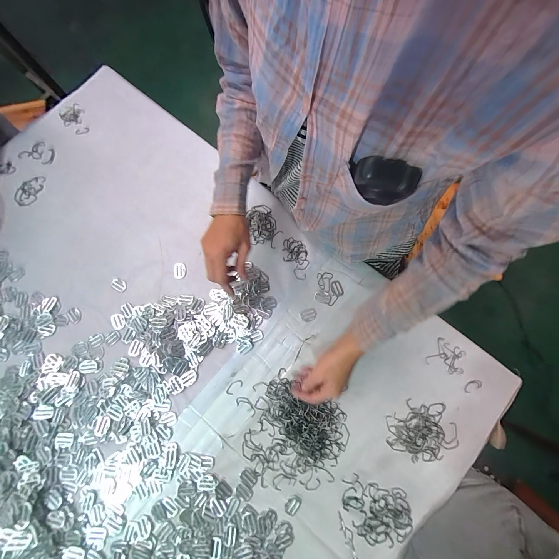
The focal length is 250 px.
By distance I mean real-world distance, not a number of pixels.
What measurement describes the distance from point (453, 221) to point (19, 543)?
2.746 ft

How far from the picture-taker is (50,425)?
1.603ft

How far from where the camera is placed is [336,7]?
6.38 inches

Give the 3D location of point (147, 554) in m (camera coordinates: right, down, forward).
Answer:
(-0.238, 0.496, 0.453)

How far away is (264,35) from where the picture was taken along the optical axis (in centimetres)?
20.7

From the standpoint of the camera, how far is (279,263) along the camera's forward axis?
55.2cm

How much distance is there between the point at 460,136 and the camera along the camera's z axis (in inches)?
6.42

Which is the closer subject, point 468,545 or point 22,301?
point 468,545

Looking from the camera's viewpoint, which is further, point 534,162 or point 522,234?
point 522,234

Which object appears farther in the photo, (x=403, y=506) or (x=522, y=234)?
(x=403, y=506)

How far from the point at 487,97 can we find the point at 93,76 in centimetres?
89.1

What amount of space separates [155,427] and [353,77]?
611mm

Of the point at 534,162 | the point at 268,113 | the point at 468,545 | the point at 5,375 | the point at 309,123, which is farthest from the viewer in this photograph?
the point at 5,375

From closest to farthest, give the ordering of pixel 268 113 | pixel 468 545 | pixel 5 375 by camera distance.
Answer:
pixel 268 113 → pixel 468 545 → pixel 5 375

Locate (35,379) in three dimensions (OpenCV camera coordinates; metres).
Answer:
(-0.494, 0.202, 0.509)

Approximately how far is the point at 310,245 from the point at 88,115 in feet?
2.122

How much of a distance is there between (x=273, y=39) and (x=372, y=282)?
1.434 feet

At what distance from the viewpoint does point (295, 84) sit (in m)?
0.217

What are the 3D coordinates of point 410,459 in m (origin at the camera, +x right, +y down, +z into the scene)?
(0.248, 0.341, 0.476)

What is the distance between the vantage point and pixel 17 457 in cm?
46.8

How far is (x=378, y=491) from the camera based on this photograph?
468 mm

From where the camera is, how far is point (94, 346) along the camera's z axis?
0.525 meters

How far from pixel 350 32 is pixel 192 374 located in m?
0.544
